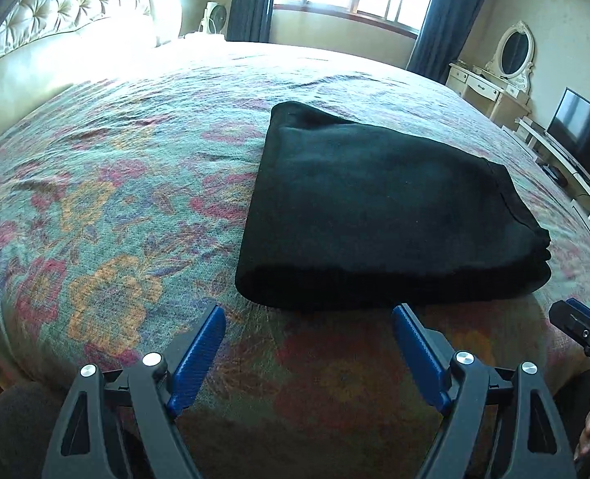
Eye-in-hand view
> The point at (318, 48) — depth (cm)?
About 233.4 cm
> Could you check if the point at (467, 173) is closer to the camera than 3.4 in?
No
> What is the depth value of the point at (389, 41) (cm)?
About 218.1 cm
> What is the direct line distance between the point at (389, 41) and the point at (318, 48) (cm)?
About 87.6 cm
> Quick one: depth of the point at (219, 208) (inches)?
About 8.0 in
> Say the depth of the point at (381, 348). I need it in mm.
About 139 mm
